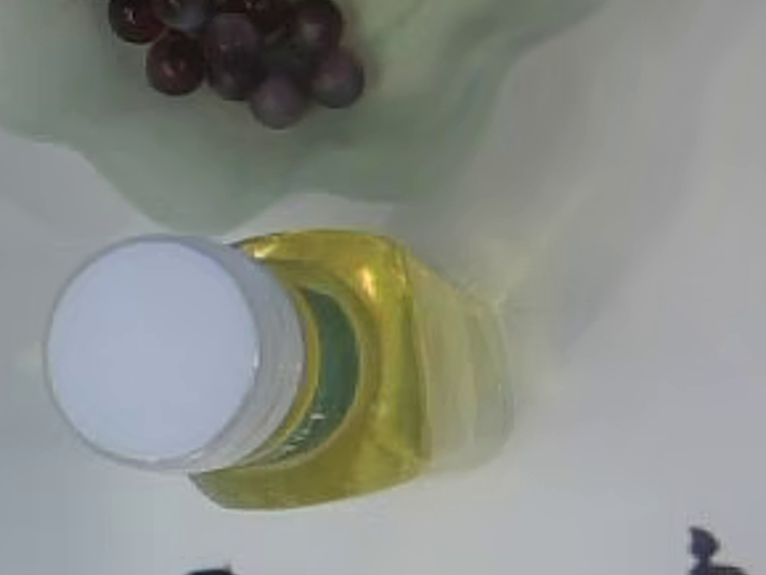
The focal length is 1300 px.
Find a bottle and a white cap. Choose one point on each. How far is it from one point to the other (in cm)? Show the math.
Bottle: at (295, 369), depth ≈ 22.9 cm
White cap: at (173, 337), depth ≈ 21.7 cm
Difference in the image plane ≈ 2.0 cm
Depth difference = 22.9 − 21.7 = 1.2 cm
Straight-line distance = √(difference in the image plane² + depth difference²) = √(2.0² + 1.2²) = 2.3 cm
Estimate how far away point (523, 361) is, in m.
0.413
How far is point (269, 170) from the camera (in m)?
0.401
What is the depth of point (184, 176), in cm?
39.3
